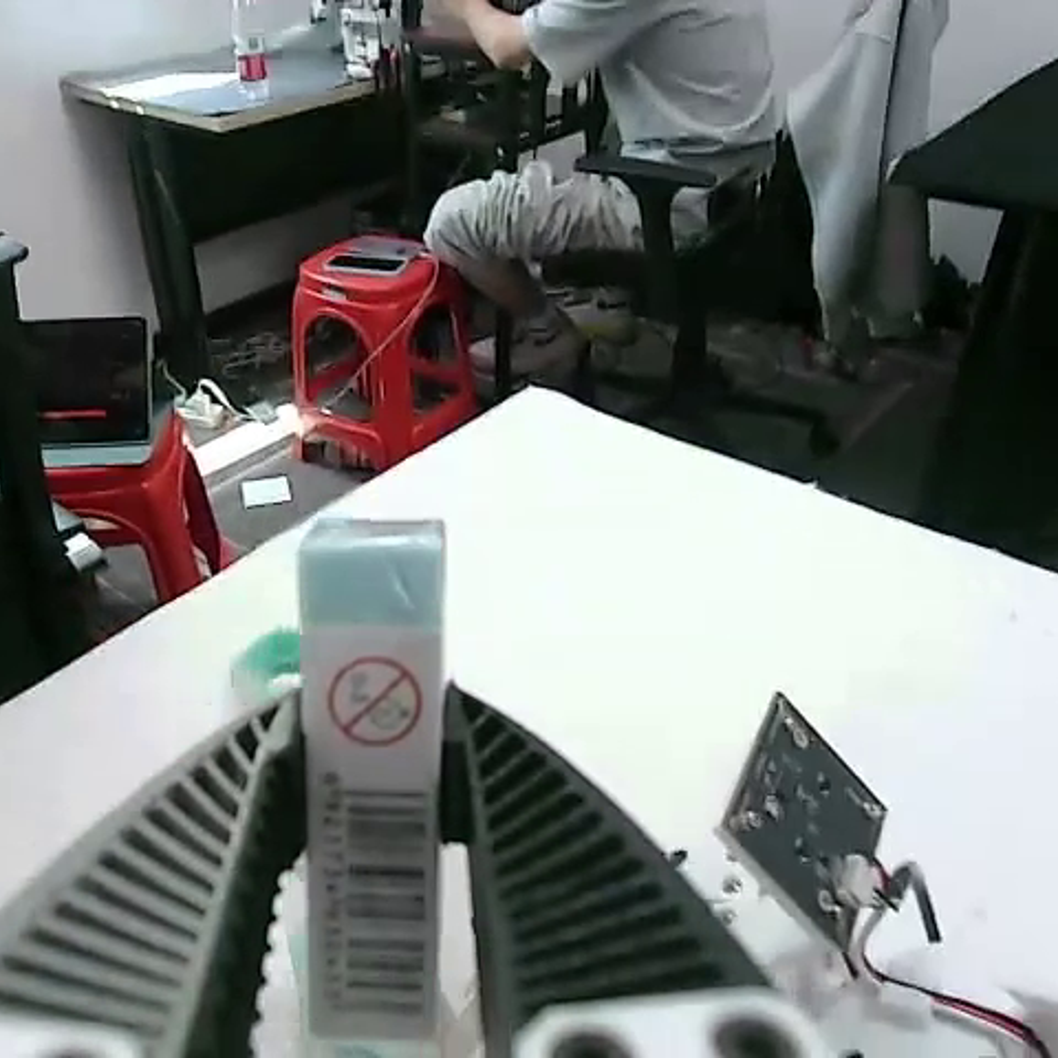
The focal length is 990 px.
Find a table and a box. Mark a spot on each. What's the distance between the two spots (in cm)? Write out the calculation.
Table: at (675, 554), depth: about 69.0 cm
Box: at (371, 664), depth: about 11.1 cm
Offset in the image plane: about 19.9 cm
Depth offset = 69.0 - 11.1 = 57.9 cm
Straight-line distance = sqrt(offset in the image plane^2 + depth offset^2) = sqrt(19.9^2 + 57.9^2) = 61.2 cm
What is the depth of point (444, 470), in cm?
80.7
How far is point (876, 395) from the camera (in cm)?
240.1
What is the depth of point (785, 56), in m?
1.970
